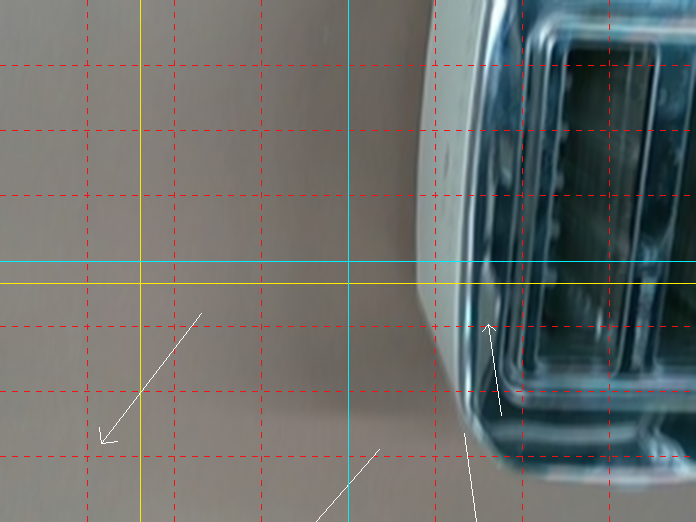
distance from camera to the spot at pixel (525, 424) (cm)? 41.9
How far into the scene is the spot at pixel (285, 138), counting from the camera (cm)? 55.5
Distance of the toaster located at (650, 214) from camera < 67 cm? yes
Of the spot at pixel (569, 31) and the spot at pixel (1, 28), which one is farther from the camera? spot at pixel (1, 28)
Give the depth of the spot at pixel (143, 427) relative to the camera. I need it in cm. 60.4
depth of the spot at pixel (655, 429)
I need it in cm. 42.0
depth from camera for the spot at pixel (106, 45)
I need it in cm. 53.4
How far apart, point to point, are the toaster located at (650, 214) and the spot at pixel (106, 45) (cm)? 31.5
